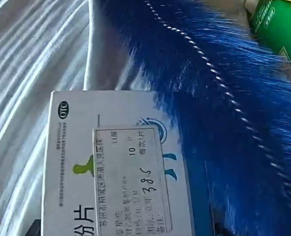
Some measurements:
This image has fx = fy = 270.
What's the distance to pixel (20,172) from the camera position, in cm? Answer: ~12.1 cm
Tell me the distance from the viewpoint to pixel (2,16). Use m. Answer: ~0.185 m
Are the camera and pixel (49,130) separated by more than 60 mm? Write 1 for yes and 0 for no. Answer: 1
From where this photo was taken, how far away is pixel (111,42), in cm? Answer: ~16.6 cm
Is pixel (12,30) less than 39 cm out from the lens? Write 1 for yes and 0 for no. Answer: 1
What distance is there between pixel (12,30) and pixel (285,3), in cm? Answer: ~18.4 cm
